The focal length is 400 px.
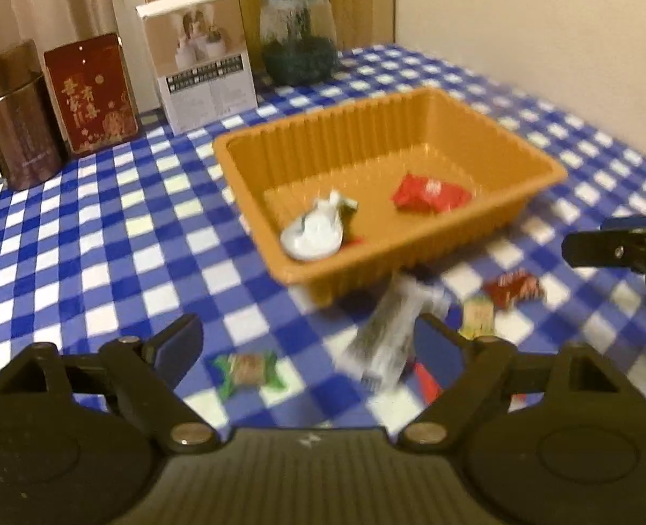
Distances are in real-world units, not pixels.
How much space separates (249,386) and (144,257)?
0.17 m

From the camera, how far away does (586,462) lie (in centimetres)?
4.8

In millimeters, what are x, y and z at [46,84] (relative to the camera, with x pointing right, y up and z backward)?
(-380, 234, -410)

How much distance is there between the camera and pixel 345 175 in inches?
16.71

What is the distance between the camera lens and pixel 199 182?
434 millimetres

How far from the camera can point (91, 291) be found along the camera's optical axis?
12.40 inches

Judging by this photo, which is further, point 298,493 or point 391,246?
point 391,246

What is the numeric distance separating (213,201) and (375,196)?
16.8 cm

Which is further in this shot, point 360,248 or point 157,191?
point 157,191

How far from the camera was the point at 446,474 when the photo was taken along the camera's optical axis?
0.05 metres

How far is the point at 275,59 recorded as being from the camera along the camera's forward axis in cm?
57.7

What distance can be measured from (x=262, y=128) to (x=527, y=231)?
0.28m

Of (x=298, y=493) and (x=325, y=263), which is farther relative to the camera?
(x=325, y=263)

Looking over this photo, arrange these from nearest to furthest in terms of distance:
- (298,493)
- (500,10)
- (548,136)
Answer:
(298,493)
(548,136)
(500,10)

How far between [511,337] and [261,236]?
0.20 m

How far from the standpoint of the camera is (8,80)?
0.35m

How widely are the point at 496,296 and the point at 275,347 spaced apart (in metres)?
0.17

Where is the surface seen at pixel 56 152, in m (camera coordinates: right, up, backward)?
(-0.373, 0.145, -0.453)

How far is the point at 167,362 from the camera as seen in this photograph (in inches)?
4.24

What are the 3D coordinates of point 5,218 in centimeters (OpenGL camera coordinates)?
(-40.9, 4.5, -39.5)

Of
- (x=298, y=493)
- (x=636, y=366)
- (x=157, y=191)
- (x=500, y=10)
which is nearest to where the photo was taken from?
(x=298, y=493)

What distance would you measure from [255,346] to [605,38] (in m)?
0.60

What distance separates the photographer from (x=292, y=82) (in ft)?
1.98
